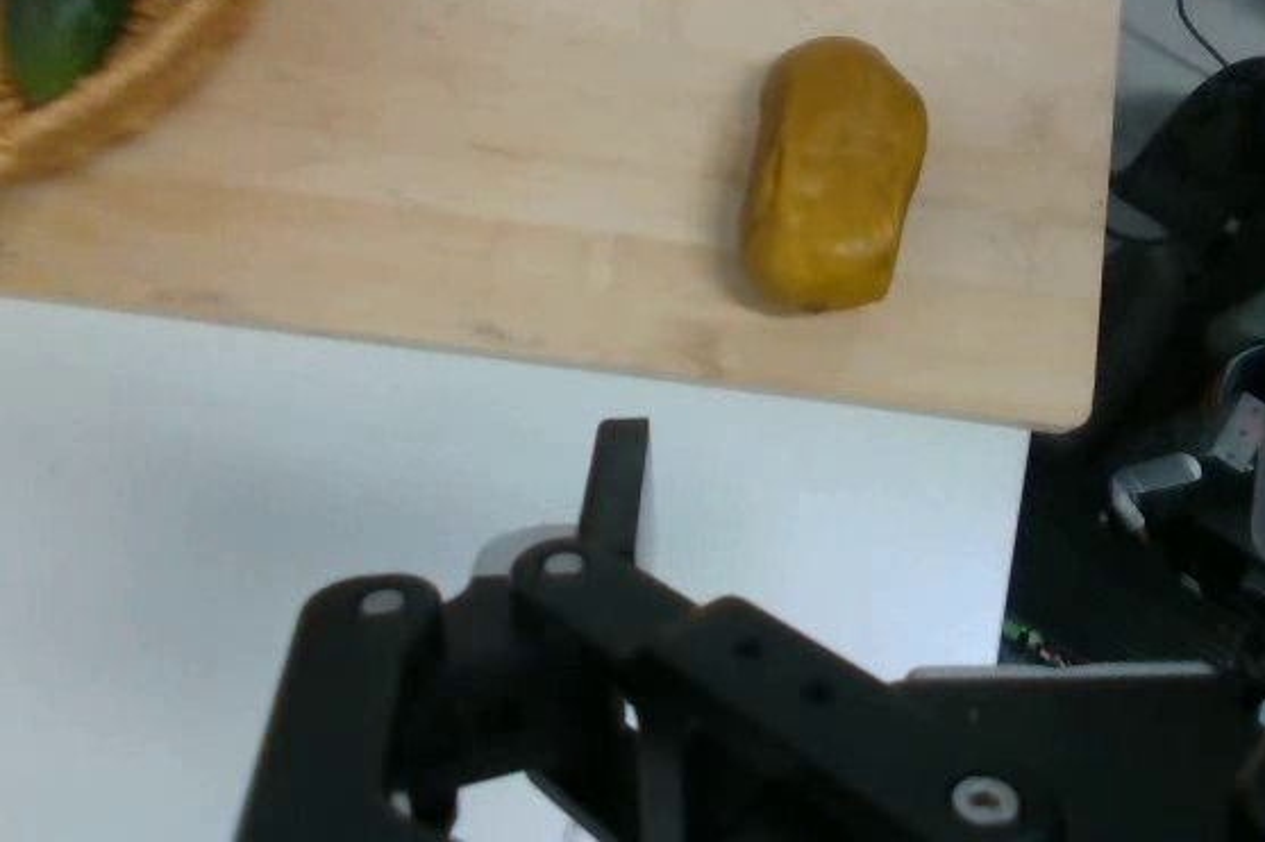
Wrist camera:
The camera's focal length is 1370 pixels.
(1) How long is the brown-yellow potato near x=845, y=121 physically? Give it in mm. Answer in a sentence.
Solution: At full length, the brown-yellow potato near x=845, y=121 measures close to 90 millimeters.
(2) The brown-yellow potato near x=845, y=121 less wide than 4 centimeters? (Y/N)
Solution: N
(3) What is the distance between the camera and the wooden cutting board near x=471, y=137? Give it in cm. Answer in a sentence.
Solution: The estimated depth of the wooden cutting board near x=471, y=137 from the camera is 47.4 centimeters.
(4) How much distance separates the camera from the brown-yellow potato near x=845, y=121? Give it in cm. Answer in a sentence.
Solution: The z-distance from the camera to the brown-yellow potato near x=845, y=121 is 43.7 centimeters.
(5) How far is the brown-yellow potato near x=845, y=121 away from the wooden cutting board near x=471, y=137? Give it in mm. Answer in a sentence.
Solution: The actual distance between the brown-yellow potato near x=845, y=121 and the wooden cutting board near x=471, y=137 is close to 131 millimeters.
